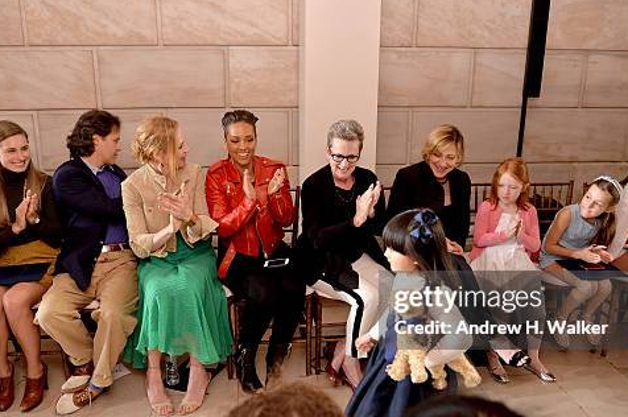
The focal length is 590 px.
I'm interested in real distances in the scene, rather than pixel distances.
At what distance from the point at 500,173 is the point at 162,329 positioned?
79.3 inches

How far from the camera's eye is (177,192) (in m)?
3.12

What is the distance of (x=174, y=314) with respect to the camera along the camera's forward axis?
2.92 meters

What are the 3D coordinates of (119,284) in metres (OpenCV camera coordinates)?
(-1.01, 0.40, 3.03)

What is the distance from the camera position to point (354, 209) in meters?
3.24

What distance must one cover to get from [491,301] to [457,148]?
880mm

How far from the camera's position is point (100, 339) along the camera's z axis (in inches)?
116

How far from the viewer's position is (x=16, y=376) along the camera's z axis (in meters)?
3.19

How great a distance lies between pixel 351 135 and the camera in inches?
124

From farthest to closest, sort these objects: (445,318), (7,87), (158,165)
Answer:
(7,87) > (158,165) > (445,318)

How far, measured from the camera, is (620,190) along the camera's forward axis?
11.0 ft

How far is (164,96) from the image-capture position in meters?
3.94

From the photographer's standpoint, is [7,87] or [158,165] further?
[7,87]

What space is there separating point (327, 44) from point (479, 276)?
5.49ft

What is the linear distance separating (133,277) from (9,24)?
189cm

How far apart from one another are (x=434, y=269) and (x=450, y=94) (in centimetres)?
234

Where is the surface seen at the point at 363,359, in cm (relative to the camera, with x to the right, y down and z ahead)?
(28, 85, 326)

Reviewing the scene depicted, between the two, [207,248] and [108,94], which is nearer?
[207,248]

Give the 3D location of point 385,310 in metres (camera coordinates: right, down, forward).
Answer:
(0.33, 0.48, 2.72)

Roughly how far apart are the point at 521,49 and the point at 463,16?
20.3 inches

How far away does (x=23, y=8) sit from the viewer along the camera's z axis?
368cm

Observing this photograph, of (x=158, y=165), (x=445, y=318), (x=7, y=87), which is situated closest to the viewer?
(x=445, y=318)

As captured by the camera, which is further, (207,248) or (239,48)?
(239,48)
